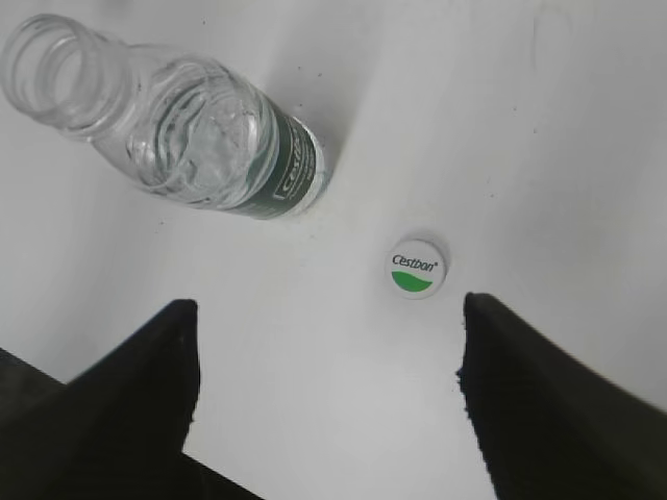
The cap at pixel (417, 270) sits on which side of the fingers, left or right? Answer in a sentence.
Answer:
The lateral correction needed for the cap at pixel (417, 270) is to the right.
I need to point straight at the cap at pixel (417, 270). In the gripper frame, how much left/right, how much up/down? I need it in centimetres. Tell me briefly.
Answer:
It's 4.7 cm right and 5.6 cm down.
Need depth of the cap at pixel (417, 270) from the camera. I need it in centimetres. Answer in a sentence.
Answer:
The estimated depth of the cap at pixel (417, 270) from the camera is 26.6 cm.
